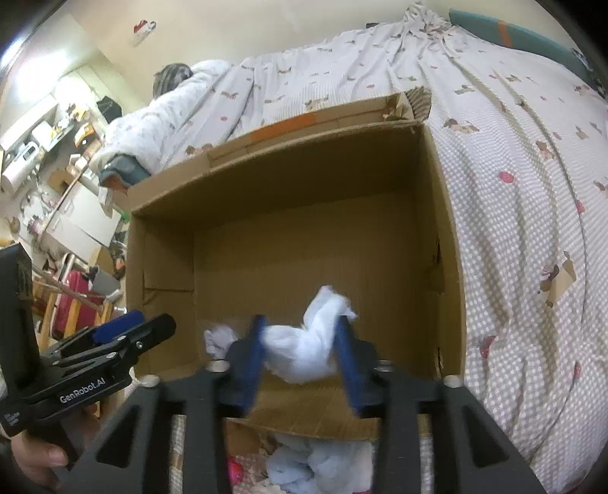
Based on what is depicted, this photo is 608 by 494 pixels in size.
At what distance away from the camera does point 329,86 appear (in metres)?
0.486

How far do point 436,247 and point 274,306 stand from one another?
16.5 cm

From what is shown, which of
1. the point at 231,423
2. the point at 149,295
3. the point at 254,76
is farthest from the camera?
the point at 254,76

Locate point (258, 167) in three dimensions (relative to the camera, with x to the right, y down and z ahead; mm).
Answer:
(-31, -70, 157)

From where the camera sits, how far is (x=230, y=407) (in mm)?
61

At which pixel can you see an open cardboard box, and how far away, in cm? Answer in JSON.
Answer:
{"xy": [448, 236], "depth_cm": 10.5}

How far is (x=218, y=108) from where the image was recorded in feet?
1.912

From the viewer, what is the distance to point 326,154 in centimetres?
14.6

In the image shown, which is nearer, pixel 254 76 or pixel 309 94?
pixel 309 94

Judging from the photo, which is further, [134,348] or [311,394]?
[311,394]

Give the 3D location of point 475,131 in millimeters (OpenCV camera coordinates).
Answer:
(268, -204, 243)

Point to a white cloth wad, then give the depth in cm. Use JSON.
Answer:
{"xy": [308, 346], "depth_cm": 11.6}

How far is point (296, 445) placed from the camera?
0.462 ft

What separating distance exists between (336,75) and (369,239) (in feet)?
2.096

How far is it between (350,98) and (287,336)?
526 millimetres

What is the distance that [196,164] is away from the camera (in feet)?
1.025

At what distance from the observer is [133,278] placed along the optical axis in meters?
0.201

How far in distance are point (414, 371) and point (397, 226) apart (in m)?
0.133

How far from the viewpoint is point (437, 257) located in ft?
0.451
